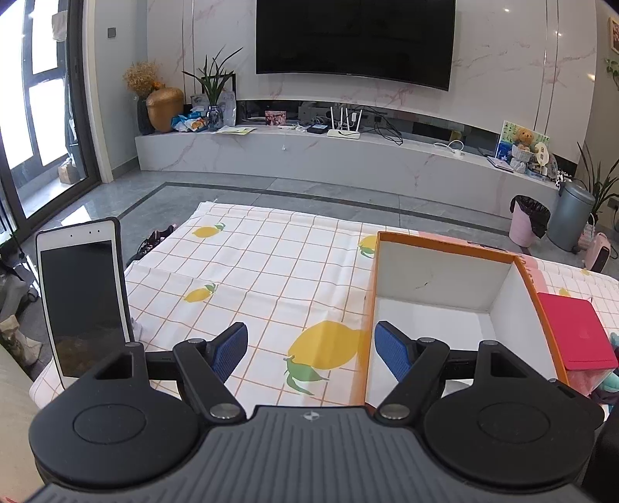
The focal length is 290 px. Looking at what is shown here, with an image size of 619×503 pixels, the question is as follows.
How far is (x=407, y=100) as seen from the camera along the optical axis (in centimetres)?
154.3

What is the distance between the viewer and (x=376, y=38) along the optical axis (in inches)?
50.28

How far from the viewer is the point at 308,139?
5.327 ft

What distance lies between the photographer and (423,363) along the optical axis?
0.081 metres

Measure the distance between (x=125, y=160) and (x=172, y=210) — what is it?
1086 mm

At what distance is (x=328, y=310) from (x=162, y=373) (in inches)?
12.90

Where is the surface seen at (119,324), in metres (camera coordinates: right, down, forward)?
(-0.204, 0.069, 0.254)

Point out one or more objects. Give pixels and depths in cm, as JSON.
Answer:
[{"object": "stand", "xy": [83, 306], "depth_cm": 24.5}, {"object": "lemon-print tablecloth", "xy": [271, 271], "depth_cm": 46.7}]

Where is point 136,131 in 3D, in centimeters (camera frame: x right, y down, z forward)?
(-148.7, -109.1, 197.0)

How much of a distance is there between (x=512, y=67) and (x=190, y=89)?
88.94 inches

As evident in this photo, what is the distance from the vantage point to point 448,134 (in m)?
1.610

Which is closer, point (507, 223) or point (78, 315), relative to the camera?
point (78, 315)

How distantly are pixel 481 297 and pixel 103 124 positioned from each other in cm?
252.4

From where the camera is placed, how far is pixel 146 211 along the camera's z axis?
1508mm

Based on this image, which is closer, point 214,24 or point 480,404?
point 480,404

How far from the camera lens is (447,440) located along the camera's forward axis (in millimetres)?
47

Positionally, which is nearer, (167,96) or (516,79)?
(516,79)

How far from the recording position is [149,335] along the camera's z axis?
348 millimetres
